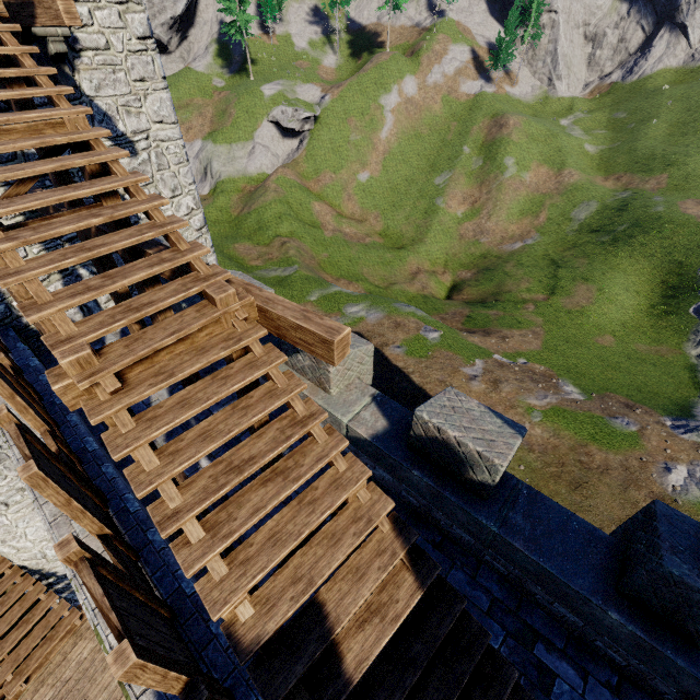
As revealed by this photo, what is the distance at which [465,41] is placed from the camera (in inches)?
2322

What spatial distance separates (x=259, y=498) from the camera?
3268mm

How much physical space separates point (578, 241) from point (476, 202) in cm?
1400

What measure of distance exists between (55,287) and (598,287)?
42.1 m

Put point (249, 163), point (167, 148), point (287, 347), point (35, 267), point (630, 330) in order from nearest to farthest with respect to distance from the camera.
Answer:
point (35, 267) → point (287, 347) → point (167, 148) → point (630, 330) → point (249, 163)

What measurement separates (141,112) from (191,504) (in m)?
10.8

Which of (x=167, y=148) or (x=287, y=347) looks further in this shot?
(x=167, y=148)

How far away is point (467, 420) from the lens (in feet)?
16.7

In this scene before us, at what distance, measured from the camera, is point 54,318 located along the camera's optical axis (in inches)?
126

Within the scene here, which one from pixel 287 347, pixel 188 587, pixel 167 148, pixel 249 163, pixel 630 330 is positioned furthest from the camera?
pixel 249 163

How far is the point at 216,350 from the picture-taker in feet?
12.0

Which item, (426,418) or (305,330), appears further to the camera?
(426,418)

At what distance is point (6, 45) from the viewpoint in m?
4.38

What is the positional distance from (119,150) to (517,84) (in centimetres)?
7540

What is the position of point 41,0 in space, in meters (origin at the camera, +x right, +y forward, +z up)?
(-4.83, 5.47, 5.46)

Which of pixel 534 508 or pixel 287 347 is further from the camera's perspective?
pixel 287 347

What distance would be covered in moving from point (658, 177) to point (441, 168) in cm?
2682

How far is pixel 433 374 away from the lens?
24203 mm

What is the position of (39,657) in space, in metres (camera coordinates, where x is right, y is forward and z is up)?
(-7.92, 8.95, -7.87)

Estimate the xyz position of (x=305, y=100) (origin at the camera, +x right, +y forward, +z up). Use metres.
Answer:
(-6.99, 55.22, 39.43)

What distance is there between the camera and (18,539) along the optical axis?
363 inches

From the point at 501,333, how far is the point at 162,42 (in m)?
68.2

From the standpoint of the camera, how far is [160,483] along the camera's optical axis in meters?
3.02
